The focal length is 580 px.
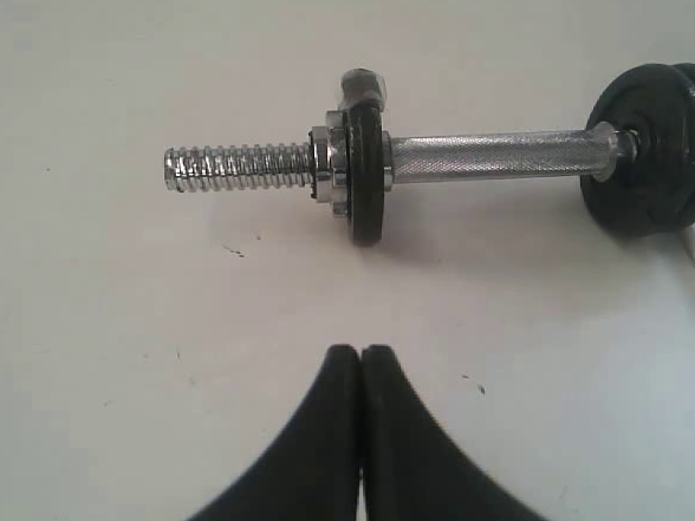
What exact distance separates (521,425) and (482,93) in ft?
0.899

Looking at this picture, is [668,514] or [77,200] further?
[77,200]

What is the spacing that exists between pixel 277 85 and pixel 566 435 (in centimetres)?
31.9

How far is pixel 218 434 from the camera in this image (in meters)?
0.248

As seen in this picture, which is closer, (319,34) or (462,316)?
(462,316)

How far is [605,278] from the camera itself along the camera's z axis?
1.014 feet

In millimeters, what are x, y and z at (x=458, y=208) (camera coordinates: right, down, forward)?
(66, -31, 345)

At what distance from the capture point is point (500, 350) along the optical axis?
275mm

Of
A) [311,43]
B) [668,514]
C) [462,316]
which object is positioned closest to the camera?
[668,514]

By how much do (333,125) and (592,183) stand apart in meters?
0.160

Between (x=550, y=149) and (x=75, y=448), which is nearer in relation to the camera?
(x=75, y=448)

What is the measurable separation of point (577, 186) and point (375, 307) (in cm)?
16.4

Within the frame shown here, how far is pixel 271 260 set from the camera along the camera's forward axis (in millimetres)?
313

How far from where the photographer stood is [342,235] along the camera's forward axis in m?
0.327

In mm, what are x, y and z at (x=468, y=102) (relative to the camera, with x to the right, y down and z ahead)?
(90, -118, 428)

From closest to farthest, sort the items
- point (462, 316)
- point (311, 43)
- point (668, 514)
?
point (668, 514)
point (462, 316)
point (311, 43)

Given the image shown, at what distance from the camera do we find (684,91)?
11.07 inches

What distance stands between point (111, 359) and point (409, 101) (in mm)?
275

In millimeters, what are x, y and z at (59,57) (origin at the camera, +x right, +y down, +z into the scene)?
(-230, -163, 465)

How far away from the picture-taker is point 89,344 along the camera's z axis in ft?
0.905

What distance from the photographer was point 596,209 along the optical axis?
337 millimetres

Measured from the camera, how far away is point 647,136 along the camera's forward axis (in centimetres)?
30.1

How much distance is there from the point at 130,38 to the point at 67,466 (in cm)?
37.7
